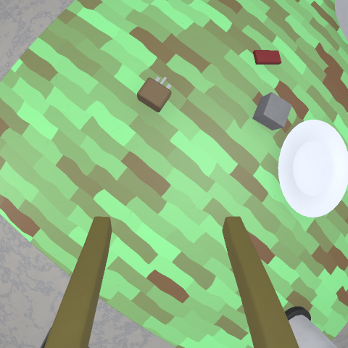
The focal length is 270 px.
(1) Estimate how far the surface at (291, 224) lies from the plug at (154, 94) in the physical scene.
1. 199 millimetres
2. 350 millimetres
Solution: 2. 350 millimetres
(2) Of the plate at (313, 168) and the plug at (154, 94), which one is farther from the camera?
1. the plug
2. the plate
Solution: 2. the plate
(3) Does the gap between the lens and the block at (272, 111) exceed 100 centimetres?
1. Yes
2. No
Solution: 2. No
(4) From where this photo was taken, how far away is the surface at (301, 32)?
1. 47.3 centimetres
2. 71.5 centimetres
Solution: 1. 47.3 centimetres
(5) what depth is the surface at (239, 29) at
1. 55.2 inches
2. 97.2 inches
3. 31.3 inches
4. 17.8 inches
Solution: 4. 17.8 inches
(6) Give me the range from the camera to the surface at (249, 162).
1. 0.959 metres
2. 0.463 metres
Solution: 2. 0.463 metres
